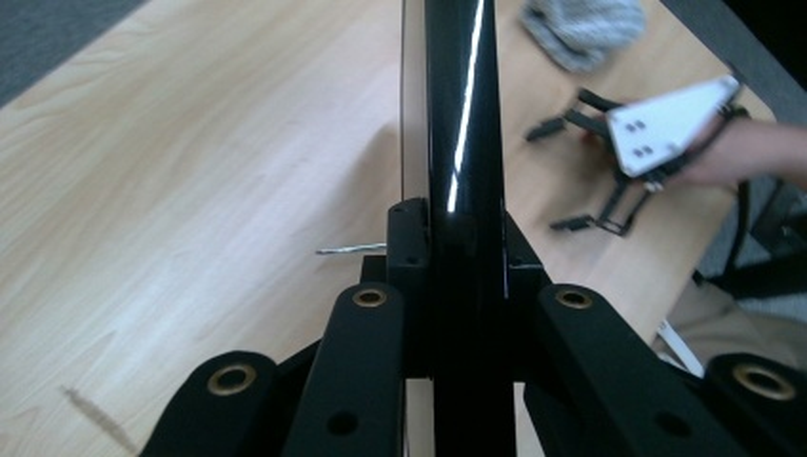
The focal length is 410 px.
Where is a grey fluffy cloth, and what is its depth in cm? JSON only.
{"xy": [581, 29], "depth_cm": 43.1}
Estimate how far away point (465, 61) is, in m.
0.086
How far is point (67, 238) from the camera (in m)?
0.338
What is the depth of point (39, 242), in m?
0.334
